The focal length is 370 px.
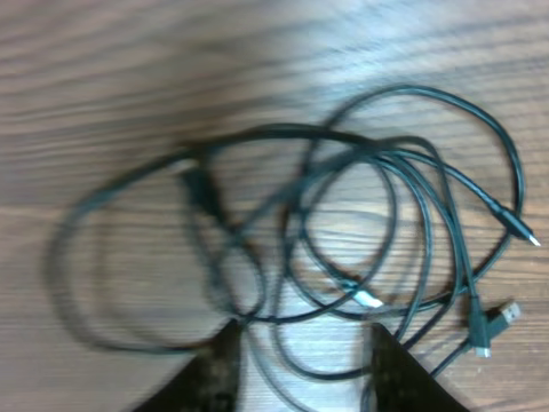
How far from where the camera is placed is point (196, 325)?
25.1 centimetres

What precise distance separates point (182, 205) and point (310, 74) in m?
0.104

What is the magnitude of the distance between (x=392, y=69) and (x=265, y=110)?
0.236 feet

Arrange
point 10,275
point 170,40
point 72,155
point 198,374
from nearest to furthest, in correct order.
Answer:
point 198,374 < point 170,40 < point 72,155 < point 10,275

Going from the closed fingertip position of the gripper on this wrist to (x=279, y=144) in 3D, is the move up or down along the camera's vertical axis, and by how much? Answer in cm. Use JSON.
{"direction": "up", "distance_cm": 6.8}

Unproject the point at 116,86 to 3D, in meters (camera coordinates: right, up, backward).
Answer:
(-0.082, 0.062, -0.202)

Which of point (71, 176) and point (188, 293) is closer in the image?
point (71, 176)

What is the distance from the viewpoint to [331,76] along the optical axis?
0.646ft

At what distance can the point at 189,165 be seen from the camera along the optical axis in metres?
0.215

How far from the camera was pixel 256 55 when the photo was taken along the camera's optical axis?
0.195 meters

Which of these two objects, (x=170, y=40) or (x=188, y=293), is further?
(x=188, y=293)

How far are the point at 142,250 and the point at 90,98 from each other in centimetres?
8.9

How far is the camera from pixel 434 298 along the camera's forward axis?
24.2 cm

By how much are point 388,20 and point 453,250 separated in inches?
5.64

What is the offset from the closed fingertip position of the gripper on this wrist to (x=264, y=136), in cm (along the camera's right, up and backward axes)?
(-1.3, 7.2, -11.3)

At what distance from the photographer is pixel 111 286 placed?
0.242m

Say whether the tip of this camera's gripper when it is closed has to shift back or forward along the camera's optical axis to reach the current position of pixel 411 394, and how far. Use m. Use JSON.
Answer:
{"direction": "back", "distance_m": 0.037}

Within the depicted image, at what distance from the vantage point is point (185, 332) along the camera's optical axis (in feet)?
0.829

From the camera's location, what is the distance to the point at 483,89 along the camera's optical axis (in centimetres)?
19.6

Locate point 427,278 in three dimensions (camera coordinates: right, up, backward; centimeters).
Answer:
(10.2, -4.8, -23.8)

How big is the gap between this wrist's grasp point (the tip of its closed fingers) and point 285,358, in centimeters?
18.1

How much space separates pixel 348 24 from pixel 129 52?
0.369ft

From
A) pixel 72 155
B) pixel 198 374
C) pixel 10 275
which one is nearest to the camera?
pixel 198 374

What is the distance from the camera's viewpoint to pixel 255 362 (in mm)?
261

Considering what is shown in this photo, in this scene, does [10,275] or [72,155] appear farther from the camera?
[10,275]

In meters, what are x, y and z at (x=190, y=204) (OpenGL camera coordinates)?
(-0.048, 0.001, -0.222)

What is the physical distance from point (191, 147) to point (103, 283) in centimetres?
10.5
